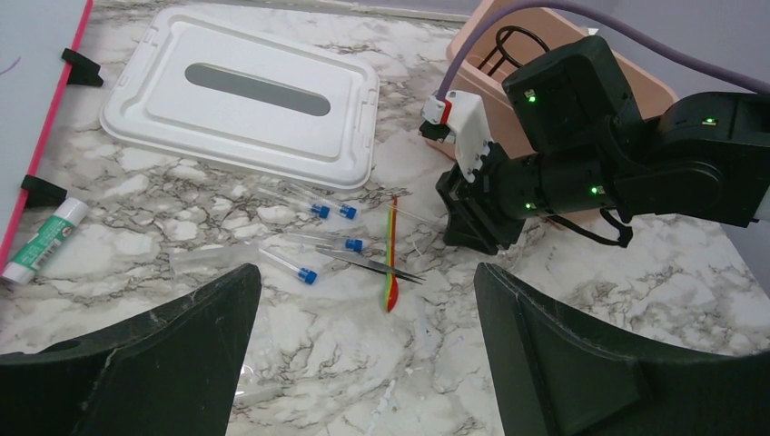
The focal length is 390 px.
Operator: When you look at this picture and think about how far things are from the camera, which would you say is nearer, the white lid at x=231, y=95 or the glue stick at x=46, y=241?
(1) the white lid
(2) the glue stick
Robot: 2
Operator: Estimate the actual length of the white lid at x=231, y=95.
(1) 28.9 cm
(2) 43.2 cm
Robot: 1
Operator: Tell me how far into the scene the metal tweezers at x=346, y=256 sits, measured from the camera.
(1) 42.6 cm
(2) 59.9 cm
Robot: 1
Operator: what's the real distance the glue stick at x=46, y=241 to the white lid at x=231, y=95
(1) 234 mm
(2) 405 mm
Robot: 1
